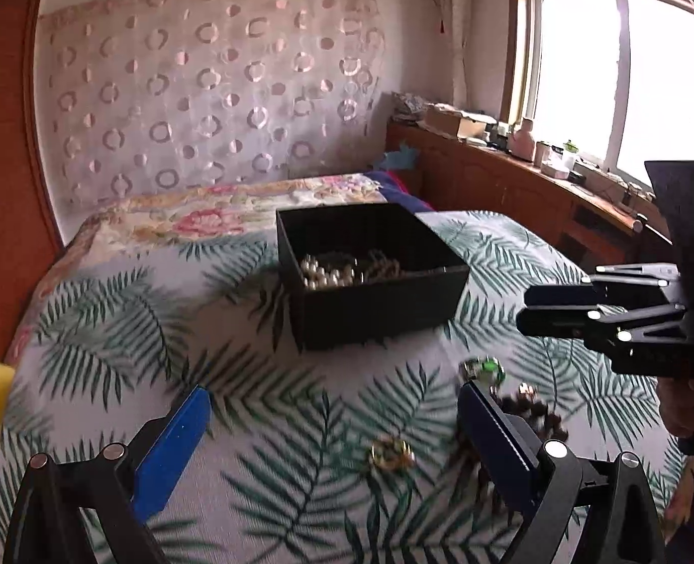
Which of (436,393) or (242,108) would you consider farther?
(242,108)

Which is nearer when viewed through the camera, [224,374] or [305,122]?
[224,374]

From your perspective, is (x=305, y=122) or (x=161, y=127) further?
(x=305, y=122)

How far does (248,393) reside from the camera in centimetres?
18.2

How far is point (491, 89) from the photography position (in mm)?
1612

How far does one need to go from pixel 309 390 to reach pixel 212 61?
202.9 centimetres

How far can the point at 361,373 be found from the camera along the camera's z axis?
0.205m

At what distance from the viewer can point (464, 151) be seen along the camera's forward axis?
1.550 meters

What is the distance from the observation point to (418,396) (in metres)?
0.191

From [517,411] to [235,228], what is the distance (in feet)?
3.228

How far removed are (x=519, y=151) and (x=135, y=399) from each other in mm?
1870

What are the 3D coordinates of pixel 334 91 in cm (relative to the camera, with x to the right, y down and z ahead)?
(-6.9, -130.1, 181.6)

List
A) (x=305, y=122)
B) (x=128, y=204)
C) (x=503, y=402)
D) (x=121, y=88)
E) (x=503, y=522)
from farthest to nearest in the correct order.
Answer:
(x=305, y=122) > (x=121, y=88) > (x=128, y=204) > (x=503, y=402) > (x=503, y=522)

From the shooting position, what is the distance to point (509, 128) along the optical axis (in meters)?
1.543

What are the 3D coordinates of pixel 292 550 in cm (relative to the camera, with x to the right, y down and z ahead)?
(-2.5, 13.0, 10.6)

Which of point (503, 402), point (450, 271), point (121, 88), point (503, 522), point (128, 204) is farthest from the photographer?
point (121, 88)

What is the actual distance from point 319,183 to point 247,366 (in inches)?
51.10

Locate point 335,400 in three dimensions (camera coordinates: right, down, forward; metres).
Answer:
(-0.007, 0.075, 0.185)

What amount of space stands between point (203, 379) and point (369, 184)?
135.2 centimetres

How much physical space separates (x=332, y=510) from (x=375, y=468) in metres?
0.034

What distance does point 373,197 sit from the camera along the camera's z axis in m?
1.282

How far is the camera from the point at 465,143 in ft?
5.006

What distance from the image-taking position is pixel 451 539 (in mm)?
112
